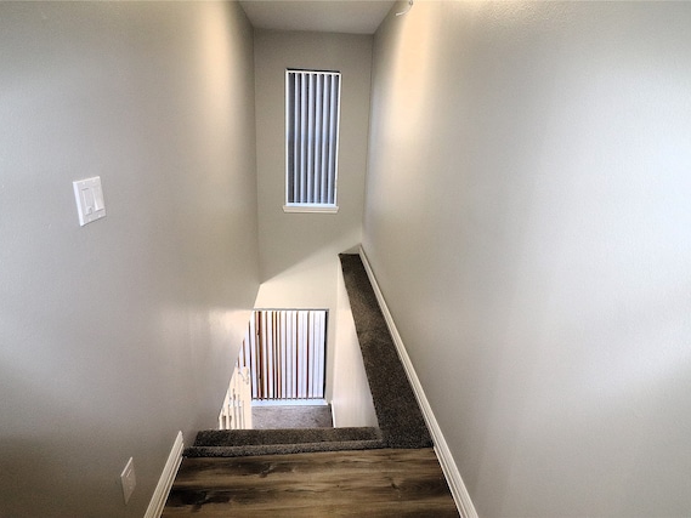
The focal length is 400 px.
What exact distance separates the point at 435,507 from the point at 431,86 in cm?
193

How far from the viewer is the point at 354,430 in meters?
2.40

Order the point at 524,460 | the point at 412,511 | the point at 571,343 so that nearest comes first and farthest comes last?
the point at 571,343
the point at 524,460
the point at 412,511

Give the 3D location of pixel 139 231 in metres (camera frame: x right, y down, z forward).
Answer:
(-0.69, -0.09, 1.32)

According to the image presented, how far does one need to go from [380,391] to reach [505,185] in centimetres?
150

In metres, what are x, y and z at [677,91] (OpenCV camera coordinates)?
(0.54, -0.27, 0.65)

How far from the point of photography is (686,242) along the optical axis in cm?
64

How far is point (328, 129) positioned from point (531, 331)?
12.6 ft

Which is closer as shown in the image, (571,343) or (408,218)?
(571,343)

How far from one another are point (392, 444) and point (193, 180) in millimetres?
1641

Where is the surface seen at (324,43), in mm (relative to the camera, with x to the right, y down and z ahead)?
(-217, -2248, 4135)

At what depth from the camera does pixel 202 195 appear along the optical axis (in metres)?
2.16

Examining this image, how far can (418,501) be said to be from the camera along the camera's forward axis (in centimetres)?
164

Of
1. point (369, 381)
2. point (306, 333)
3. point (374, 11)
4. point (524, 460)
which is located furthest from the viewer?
point (306, 333)

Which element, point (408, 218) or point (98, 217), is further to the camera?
point (408, 218)

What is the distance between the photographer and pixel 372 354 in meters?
2.73

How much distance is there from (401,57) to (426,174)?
45.9 inches

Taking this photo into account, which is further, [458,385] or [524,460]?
[458,385]

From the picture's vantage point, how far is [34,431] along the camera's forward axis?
0.83 metres

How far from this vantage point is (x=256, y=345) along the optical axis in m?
6.29

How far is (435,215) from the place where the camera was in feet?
6.41

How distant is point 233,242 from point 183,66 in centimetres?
157

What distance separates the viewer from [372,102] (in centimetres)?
415
